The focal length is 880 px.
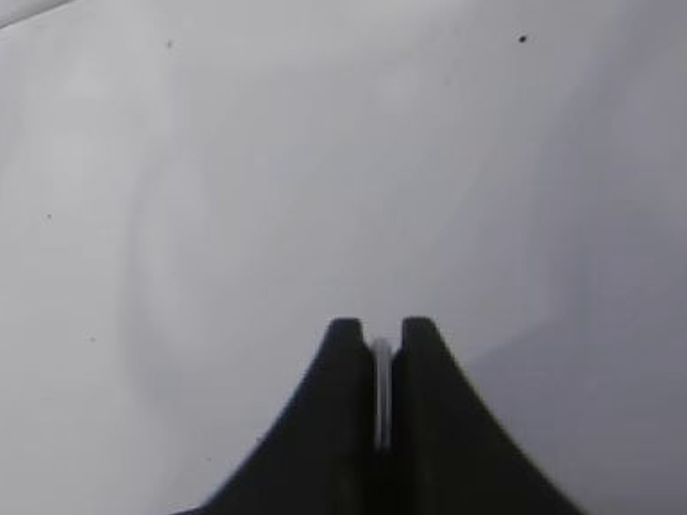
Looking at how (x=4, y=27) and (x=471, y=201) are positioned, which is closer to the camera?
(x=471, y=201)

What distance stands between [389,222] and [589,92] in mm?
62

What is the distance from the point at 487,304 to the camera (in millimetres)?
198

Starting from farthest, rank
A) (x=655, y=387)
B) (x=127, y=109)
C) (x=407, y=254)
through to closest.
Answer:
(x=127, y=109)
(x=407, y=254)
(x=655, y=387)

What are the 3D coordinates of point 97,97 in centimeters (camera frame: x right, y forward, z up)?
(-9.7, 35.1, 6.4)

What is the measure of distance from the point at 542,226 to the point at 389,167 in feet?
0.172

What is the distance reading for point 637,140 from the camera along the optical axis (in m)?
0.180

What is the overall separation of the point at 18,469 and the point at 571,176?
237 mm

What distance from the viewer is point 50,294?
13.52 inches

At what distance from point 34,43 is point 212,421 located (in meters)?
0.229

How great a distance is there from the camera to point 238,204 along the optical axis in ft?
0.893

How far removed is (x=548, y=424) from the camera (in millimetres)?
181

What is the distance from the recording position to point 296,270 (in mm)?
247

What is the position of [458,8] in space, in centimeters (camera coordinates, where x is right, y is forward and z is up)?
(3.0, 22.4, 6.5)

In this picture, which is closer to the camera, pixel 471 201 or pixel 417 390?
pixel 417 390

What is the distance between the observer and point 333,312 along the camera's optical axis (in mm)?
234

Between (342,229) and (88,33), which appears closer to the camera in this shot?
(342,229)

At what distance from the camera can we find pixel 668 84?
0.177m

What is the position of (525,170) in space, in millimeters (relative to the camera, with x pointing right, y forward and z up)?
(42, 199, 20)

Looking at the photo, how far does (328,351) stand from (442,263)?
10.8 cm

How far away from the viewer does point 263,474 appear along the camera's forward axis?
0.082 m

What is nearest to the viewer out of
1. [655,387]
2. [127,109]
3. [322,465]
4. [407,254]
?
[322,465]

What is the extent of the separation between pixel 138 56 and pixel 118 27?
0.025 meters
